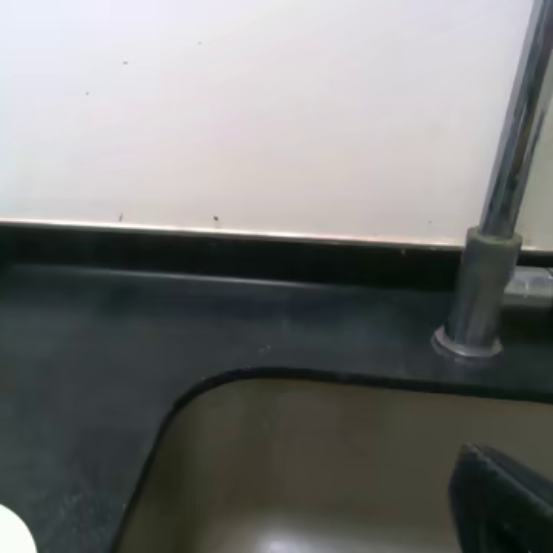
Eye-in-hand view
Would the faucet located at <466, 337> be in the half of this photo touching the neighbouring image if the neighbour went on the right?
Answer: yes
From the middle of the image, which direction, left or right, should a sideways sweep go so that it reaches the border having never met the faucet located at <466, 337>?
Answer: left
